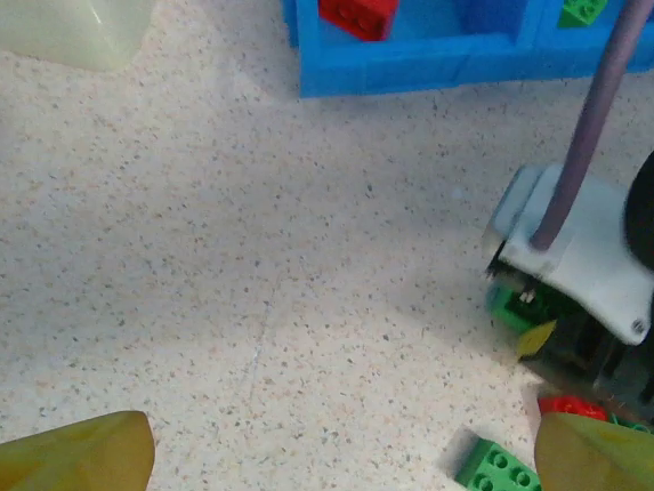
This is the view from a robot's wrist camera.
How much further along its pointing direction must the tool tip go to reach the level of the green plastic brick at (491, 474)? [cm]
10.9 cm.
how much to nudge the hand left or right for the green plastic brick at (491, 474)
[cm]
8.7 cm to the right.
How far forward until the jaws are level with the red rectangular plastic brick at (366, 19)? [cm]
30.5 cm.
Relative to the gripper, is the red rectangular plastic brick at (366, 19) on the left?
No.
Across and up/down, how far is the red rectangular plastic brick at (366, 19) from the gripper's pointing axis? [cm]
1.6 cm to the right and 9.1 cm up.
